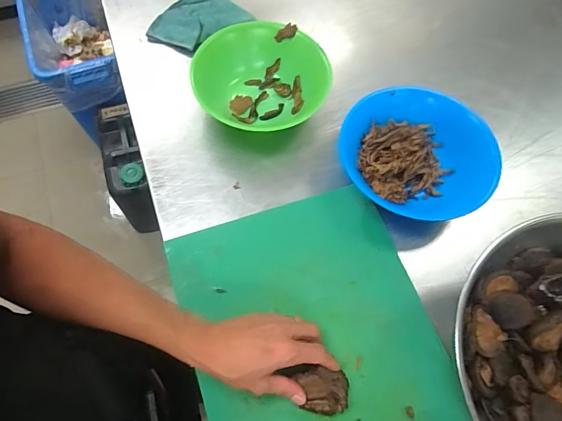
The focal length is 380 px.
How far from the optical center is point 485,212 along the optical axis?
2.000ft

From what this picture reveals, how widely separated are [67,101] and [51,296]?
98.6cm

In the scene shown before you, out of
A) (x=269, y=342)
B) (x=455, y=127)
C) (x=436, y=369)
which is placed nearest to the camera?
(x=269, y=342)

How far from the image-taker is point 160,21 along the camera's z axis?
2.256ft

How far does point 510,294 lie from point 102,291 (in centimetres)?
46.5

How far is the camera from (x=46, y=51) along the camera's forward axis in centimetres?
110.7

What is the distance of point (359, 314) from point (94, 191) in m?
1.291

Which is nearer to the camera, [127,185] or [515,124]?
[515,124]

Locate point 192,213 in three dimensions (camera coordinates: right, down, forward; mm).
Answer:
(-136, 5, 566)

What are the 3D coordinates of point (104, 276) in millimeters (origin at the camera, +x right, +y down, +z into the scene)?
(-180, 67, 368)

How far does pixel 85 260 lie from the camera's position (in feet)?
1.191

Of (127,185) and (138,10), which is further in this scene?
(127,185)

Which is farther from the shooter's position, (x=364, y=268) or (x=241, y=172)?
(x=241, y=172)

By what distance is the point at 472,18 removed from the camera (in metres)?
0.775

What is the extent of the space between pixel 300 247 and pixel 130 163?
0.733 meters

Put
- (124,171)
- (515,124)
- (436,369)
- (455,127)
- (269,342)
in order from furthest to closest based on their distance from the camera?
1. (124,171)
2. (515,124)
3. (455,127)
4. (436,369)
5. (269,342)

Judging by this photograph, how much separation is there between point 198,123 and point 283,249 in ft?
0.858

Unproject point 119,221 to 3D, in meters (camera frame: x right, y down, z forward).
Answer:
(-0.631, 0.045, 1.420)

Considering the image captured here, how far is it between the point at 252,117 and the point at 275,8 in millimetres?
310

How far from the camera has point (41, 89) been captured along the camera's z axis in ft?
4.806

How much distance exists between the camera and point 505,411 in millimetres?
454

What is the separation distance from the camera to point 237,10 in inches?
28.57

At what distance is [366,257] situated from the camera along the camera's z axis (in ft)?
1.802
